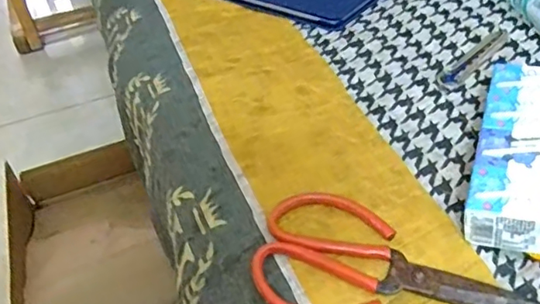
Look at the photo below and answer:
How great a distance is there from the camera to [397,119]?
0.550 m

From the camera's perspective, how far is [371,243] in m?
0.445

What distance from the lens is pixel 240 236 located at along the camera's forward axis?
0.468 metres

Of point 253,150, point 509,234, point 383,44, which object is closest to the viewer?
point 509,234

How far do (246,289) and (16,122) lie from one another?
3.238 ft

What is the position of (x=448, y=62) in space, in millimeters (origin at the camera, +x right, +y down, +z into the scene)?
(198, -99, 612)

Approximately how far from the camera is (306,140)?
52.6 cm

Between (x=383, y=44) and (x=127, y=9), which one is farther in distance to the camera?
(x=127, y=9)

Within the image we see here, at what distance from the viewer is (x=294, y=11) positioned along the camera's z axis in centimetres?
71.2

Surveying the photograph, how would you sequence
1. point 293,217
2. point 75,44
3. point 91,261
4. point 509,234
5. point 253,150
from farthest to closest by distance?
point 75,44, point 91,261, point 253,150, point 293,217, point 509,234

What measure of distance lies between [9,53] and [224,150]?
110.2cm

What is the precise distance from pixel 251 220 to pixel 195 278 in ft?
0.215

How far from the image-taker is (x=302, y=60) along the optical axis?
62.5cm

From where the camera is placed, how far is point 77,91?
1.301m

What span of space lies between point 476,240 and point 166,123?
12.73 inches

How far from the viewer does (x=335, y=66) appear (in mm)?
613

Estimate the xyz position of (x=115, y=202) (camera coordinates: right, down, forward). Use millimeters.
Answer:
(-224, 73, 856)

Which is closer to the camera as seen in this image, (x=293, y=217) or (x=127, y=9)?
(x=293, y=217)

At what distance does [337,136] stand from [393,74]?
0.122 metres

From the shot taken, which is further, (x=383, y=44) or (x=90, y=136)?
(x=90, y=136)

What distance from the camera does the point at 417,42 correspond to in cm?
64.5

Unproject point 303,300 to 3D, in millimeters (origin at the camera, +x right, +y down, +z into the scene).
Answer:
(25, 109, 421)

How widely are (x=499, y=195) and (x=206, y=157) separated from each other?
26.1 cm
